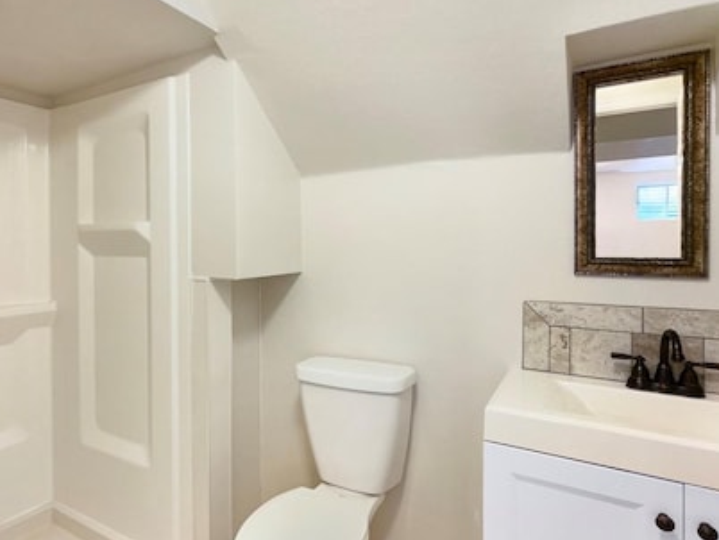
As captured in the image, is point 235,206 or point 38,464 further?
point 38,464

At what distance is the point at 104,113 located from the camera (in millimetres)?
1673

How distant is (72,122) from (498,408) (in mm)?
1891

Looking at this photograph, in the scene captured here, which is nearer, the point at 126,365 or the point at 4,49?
the point at 4,49

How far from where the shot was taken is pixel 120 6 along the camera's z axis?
3.77 ft

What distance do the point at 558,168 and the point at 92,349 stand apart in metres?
1.83

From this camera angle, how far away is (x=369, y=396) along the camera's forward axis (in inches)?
60.3

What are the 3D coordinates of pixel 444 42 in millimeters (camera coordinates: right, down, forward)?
(218, -631, 1305)

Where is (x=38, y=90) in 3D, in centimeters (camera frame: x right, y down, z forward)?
(-134, -75, 169)

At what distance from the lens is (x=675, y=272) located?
140cm

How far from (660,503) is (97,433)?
6.03 feet

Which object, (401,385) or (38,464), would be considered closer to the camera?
(401,385)

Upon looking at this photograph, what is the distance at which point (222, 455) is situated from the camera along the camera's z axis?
5.29ft

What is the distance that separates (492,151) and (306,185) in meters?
0.68

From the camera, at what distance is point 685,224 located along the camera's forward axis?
1.39 m

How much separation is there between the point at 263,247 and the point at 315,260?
0.85ft

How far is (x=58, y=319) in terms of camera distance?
1.85m

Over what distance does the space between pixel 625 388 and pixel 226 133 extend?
1386 millimetres

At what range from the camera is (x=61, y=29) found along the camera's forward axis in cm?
124

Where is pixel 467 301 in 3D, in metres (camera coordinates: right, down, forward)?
(0.33, 0.10, 1.60)

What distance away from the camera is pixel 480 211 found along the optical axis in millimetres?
1567
